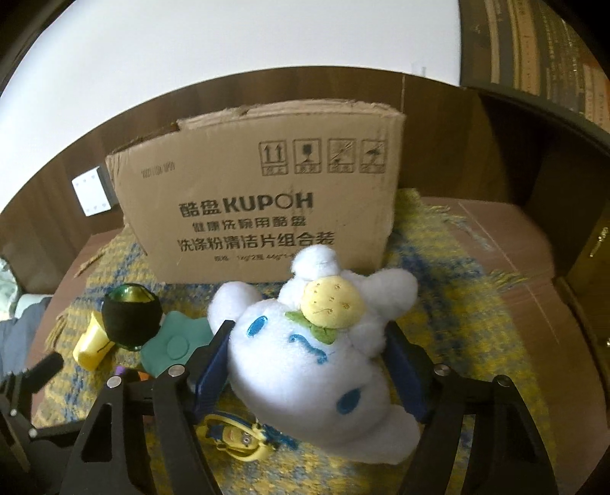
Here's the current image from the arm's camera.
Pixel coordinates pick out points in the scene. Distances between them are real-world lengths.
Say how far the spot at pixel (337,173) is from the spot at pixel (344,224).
Roughly 4.2 cm
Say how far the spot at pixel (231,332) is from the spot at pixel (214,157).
Roughly 10.9 cm
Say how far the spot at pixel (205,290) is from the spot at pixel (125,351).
Roughly 10.8 cm
